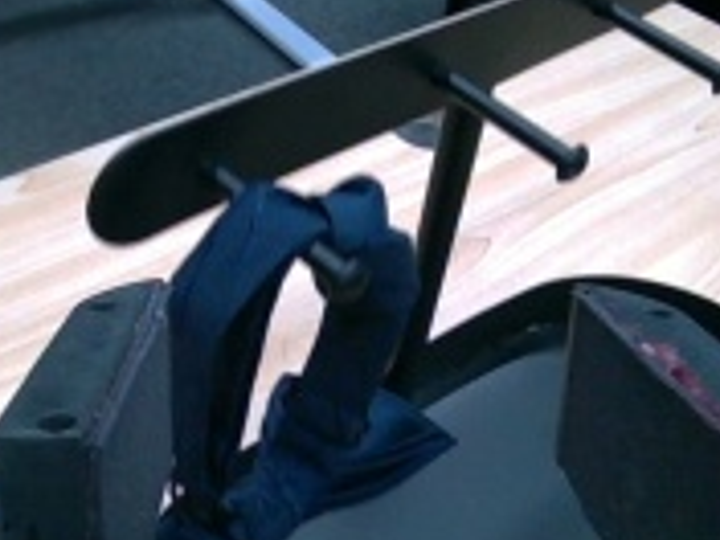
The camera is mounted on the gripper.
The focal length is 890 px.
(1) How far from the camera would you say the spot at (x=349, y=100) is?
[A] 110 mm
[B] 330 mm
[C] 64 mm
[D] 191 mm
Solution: [D] 191 mm
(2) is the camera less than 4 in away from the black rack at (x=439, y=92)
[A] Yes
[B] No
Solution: [B] No
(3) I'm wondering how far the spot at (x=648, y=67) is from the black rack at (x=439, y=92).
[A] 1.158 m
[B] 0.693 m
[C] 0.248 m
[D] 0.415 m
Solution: [D] 0.415 m
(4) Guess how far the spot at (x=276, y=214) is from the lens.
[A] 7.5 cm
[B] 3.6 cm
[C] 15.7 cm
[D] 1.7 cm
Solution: [C] 15.7 cm
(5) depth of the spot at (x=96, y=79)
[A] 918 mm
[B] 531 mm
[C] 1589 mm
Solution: [C] 1589 mm
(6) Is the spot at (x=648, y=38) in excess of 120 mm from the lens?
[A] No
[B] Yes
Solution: [B] Yes
